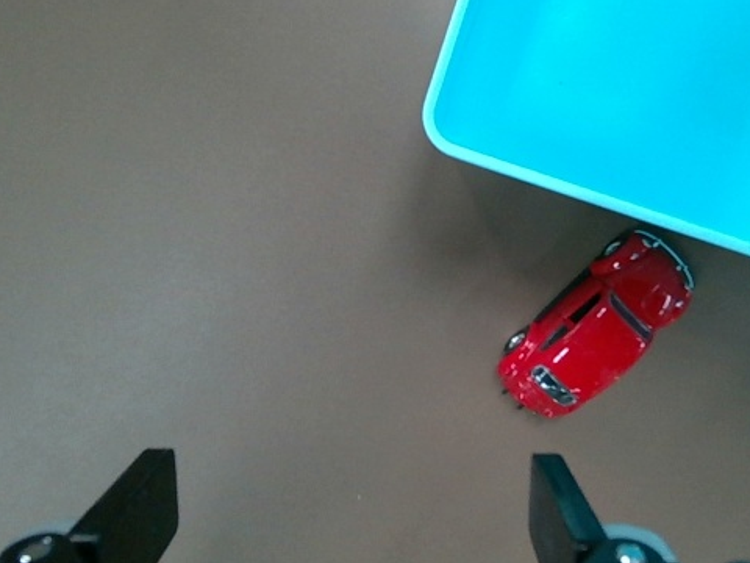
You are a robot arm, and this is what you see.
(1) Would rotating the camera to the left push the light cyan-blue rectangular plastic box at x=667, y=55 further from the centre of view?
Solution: yes
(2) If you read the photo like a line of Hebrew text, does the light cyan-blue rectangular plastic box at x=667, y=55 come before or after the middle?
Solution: before
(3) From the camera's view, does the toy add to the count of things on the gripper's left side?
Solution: no
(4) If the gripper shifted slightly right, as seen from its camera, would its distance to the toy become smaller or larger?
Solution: smaller
